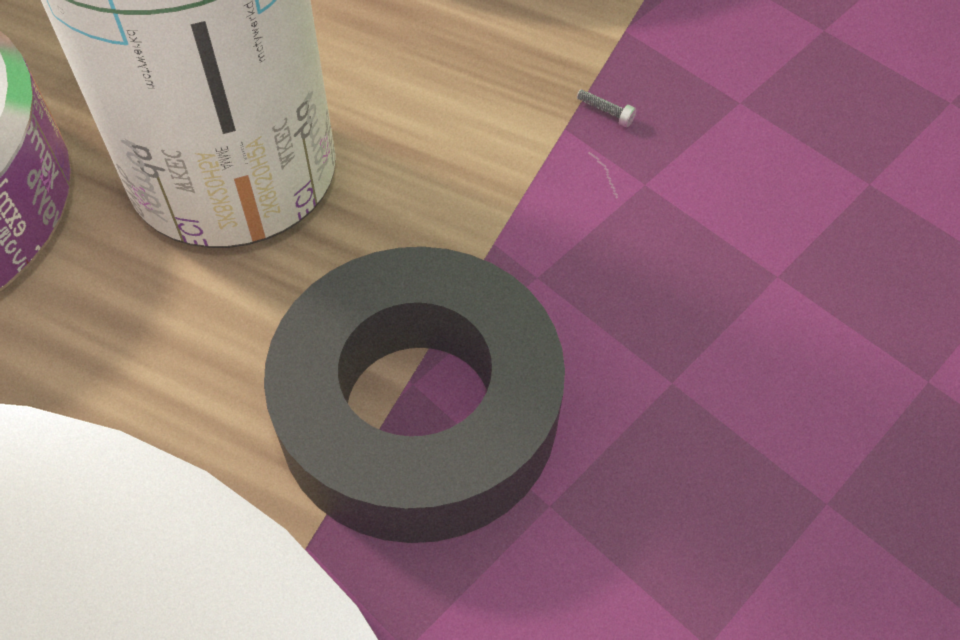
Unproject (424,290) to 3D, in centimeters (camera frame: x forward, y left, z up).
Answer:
(21.4, 1.2, 0.6)

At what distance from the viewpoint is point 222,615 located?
18.3cm

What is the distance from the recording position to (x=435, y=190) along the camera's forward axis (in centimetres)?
25.4

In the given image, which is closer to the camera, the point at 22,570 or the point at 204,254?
the point at 22,570

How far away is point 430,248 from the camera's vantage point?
22.0cm

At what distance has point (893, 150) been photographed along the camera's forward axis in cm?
26.4

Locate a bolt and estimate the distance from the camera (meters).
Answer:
(609, 107), 0.266 meters

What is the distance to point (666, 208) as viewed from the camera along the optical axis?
0.828ft

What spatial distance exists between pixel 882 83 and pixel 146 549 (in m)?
0.228

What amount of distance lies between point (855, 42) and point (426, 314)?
0.530ft

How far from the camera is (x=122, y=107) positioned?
7.92 inches

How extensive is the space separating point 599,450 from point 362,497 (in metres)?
0.056

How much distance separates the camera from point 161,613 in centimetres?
18.4

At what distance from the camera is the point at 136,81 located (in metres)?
0.193

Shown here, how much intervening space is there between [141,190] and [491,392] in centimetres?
9.6

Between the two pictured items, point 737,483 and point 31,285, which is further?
point 31,285

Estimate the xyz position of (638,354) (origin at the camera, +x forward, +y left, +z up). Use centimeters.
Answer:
(22.9, -3.7, -0.8)

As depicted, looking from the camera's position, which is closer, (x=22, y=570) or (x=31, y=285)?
(x=22, y=570)
